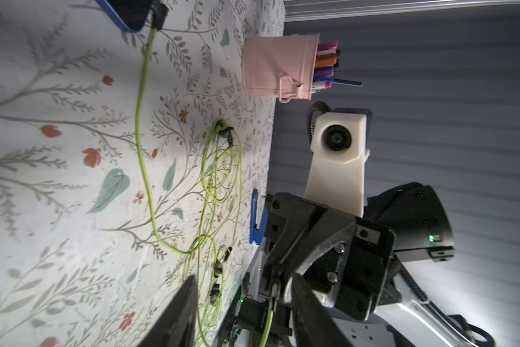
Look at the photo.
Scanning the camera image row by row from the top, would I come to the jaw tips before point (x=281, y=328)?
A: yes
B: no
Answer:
A
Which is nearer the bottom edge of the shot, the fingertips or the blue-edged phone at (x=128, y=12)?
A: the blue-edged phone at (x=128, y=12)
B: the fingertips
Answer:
B
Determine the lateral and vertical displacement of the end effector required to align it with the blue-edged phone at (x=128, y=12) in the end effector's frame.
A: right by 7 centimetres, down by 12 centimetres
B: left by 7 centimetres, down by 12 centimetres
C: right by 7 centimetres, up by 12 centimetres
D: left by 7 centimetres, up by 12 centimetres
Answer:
D
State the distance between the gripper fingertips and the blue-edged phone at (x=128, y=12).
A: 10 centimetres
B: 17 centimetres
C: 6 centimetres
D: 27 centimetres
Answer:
B
